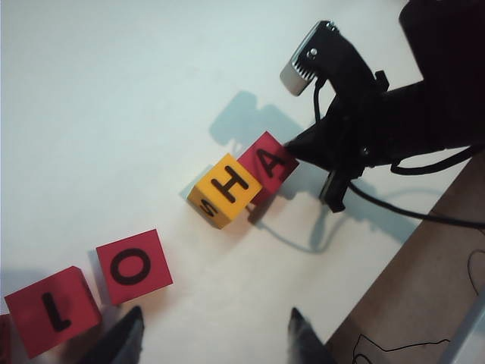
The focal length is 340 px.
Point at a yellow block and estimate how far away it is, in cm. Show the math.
Position in the image: (224, 191)
Opposite edges: (206, 174), (242, 209)
Size in the image = sqrt((242 - 206)^2 + (209 - 174)^2) = 50 px
Real size ≈ 4.8 cm
Distance from the camera = focal length * real size / size in the image = 340 * 4.8 / 50 = 32.6 cm
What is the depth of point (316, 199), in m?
0.421
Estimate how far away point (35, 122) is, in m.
0.346
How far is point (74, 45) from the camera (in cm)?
38.2
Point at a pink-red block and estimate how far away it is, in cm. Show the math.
Position in the image: (267, 159)
Opposite edges: (245, 152), (279, 186)
Size in the image = sqrt((279 - 245)^2 + (186 - 152)^2) = 48 px
Real size ≈ 5.0 cm
Distance from the camera = focal length * real size / size in the image = 340 * 5.0 / 48 = 35.4 cm
